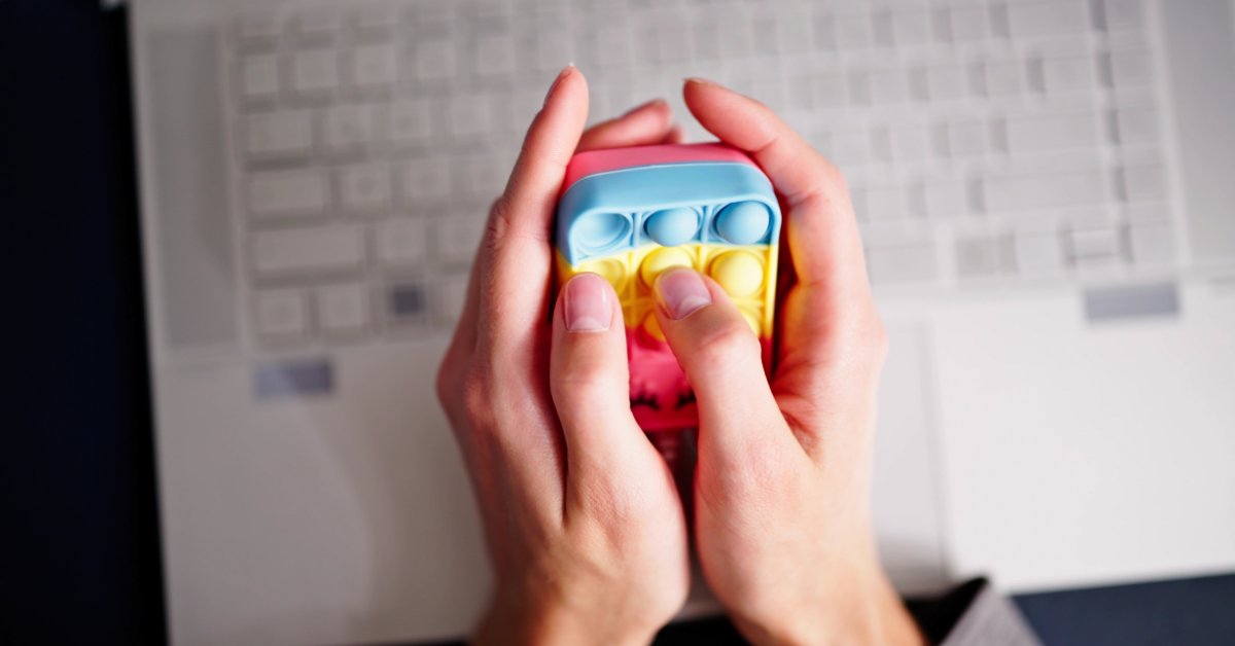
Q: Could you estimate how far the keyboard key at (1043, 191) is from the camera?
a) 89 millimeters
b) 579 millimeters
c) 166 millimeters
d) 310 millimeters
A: d)
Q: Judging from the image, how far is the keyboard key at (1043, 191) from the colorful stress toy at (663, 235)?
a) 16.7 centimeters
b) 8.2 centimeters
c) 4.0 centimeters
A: a)
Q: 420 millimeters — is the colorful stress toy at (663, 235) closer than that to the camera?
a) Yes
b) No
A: a)
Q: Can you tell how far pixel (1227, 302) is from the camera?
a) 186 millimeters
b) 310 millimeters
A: b)
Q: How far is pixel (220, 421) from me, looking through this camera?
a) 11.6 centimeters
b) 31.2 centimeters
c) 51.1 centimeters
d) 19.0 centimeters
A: b)
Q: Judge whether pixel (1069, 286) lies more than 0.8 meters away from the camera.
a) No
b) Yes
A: a)
